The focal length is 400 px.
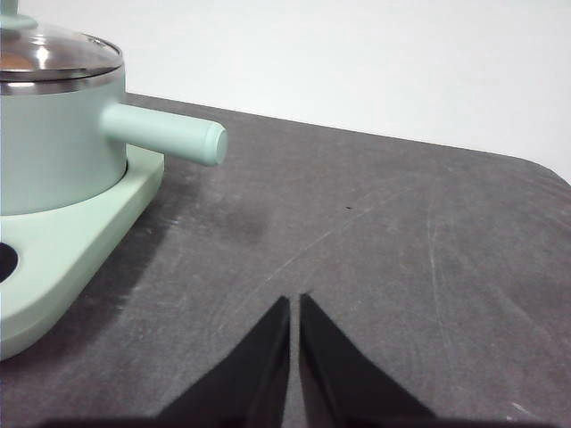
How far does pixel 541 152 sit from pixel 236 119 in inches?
21.14

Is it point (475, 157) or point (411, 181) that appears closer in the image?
point (411, 181)

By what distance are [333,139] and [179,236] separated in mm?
374

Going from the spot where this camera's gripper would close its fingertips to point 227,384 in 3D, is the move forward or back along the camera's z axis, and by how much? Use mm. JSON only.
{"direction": "back", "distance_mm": 48}

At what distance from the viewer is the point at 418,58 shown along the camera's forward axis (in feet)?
2.147

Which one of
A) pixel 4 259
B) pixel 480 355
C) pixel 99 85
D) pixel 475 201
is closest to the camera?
pixel 4 259

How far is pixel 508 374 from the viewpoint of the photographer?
0.288m

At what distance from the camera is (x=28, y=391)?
0.731 ft

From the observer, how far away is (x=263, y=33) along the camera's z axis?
0.653m

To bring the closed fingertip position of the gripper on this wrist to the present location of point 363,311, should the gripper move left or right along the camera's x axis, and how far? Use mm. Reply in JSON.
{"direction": "right", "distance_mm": 56}

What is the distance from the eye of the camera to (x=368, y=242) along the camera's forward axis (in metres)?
0.409

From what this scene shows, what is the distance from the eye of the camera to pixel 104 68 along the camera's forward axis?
0.903 ft

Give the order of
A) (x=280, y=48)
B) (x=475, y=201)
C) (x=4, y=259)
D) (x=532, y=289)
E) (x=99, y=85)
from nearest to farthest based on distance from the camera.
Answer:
(x=4, y=259) < (x=99, y=85) < (x=532, y=289) < (x=475, y=201) < (x=280, y=48)

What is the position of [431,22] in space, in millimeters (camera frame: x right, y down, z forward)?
(215, -295, 628)

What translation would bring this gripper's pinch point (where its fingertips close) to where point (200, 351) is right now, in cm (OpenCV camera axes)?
(-6.1, 6.2, 14.1)

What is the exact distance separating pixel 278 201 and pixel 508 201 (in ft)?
1.073

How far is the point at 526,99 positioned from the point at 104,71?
66.0cm

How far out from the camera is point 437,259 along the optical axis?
402 millimetres

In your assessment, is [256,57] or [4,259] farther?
[256,57]

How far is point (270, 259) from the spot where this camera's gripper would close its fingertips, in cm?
23.9

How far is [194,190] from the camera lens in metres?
0.447

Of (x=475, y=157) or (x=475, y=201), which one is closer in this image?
(x=475, y=201)

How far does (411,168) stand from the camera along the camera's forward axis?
1.997 feet

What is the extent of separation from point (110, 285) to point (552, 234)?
490 millimetres

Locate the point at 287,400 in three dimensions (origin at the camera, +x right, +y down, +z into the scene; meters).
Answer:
(-0.003, 0.114, 0.245)

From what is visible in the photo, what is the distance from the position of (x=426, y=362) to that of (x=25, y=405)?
0.816 feet

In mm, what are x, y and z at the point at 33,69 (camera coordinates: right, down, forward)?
(-152, -84, 236)
